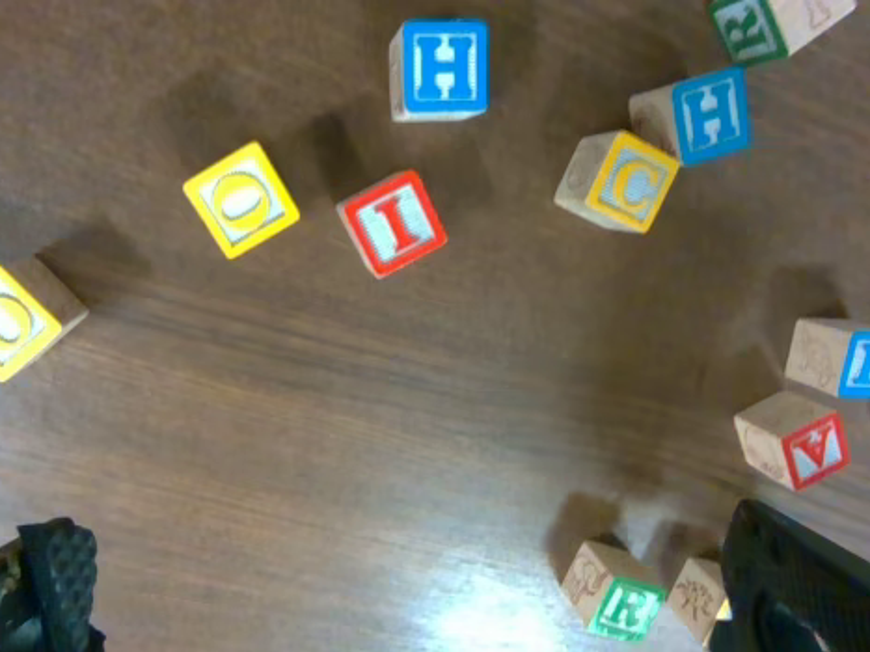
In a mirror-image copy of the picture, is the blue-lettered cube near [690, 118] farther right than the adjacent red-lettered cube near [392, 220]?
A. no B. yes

A. no

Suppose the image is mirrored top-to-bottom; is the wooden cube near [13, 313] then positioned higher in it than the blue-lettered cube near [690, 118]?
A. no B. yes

B. yes

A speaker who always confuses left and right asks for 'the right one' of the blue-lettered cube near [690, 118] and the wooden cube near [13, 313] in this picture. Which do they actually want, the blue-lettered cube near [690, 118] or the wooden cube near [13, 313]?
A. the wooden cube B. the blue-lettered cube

A. the wooden cube

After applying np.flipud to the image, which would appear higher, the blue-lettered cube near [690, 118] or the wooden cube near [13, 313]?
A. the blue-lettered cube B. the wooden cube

B. the wooden cube

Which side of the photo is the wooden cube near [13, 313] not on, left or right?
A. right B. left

A. right

